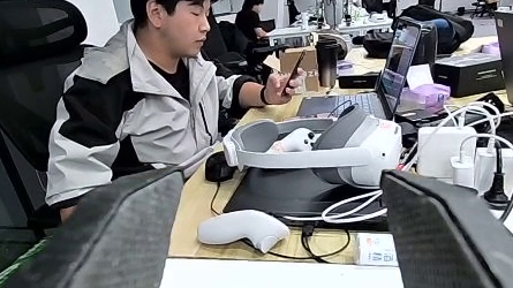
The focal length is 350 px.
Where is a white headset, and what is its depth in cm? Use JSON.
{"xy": [357, 146], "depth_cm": 49.7}
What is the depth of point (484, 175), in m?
0.478
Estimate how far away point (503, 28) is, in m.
0.823
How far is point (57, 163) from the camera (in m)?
0.782
